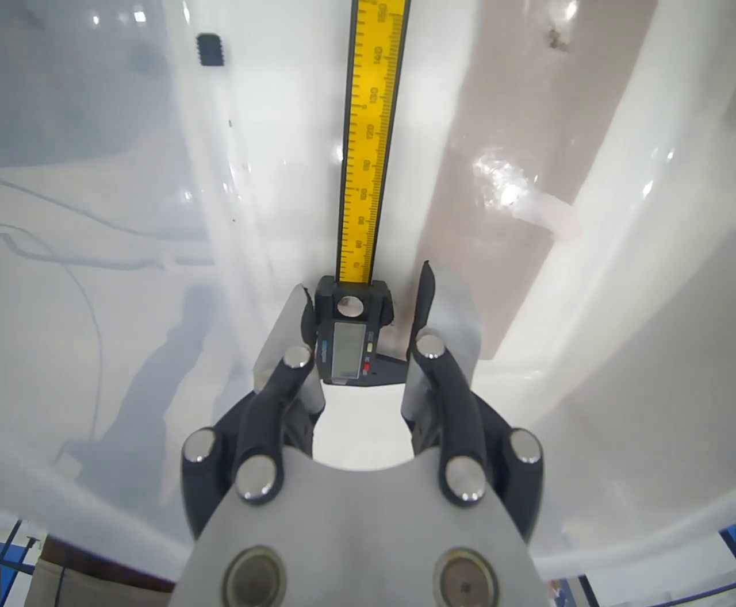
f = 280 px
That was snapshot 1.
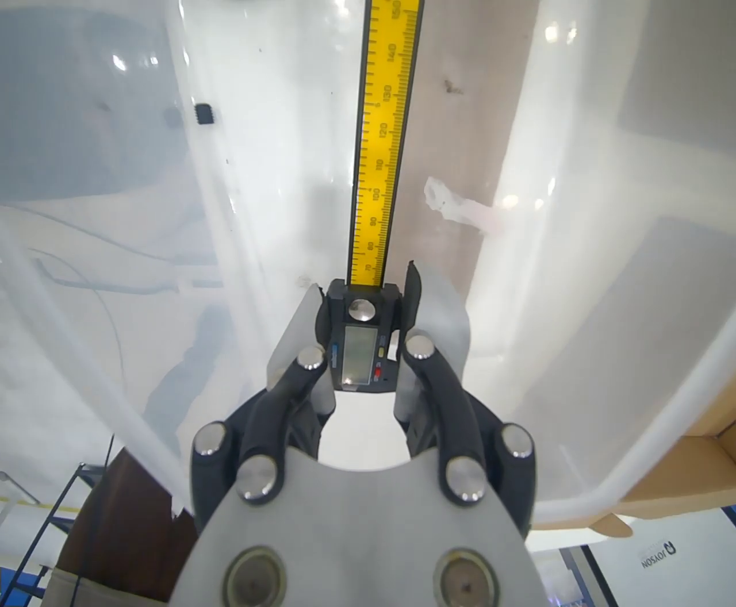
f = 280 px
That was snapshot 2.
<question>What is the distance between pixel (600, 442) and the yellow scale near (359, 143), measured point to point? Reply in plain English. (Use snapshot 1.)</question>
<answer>That's roughly 0.184 m.</answer>
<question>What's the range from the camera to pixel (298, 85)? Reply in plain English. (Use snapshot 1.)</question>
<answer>About 0.084 m.</answer>
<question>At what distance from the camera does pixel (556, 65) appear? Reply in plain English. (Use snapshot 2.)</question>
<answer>Roughly 0.110 m.</answer>
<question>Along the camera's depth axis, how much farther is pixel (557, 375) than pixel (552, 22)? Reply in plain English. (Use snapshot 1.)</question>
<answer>0.103 m.</answer>
